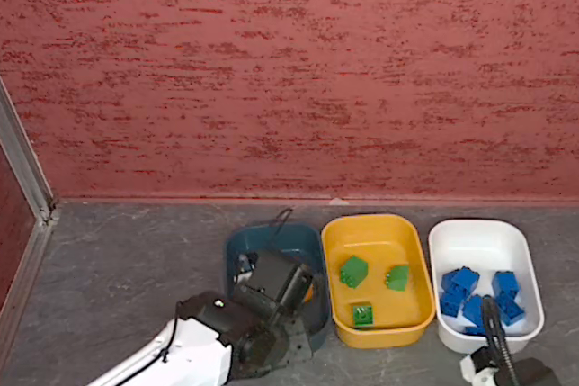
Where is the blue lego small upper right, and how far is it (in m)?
(505, 283), 1.089 m
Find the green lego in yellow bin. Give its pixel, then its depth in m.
(354, 271), 1.117 m
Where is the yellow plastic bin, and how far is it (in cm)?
(379, 264), 113.3 cm
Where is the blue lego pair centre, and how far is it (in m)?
(456, 286), 1.049 m
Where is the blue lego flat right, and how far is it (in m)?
(451, 295), 1.066 m
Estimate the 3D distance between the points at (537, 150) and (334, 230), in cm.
39.8
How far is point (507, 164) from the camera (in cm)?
120.3
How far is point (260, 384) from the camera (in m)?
0.994
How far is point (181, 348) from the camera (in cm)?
56.9
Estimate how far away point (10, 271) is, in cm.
119.2
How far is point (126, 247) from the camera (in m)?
1.178
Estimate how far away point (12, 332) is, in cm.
108.8
